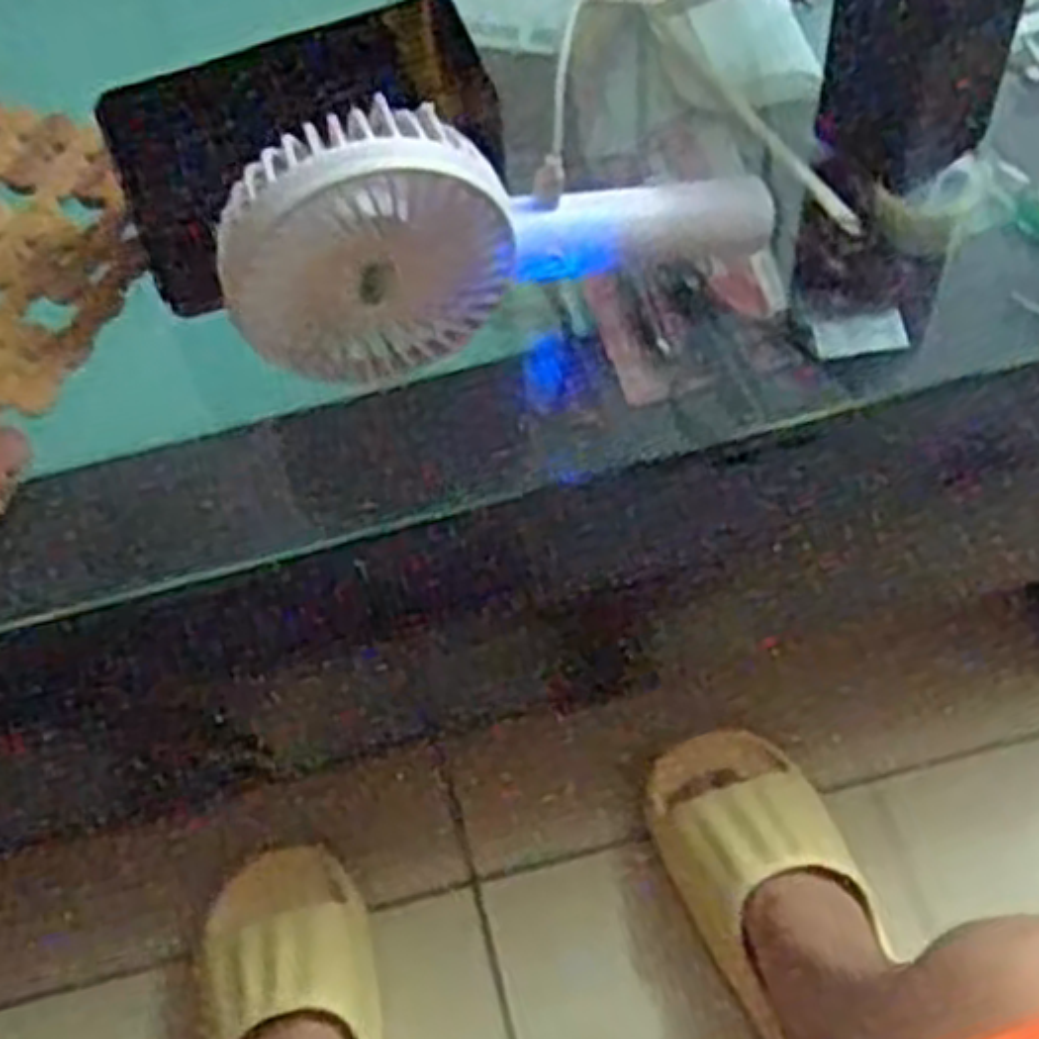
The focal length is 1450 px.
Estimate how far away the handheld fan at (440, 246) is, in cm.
52.0
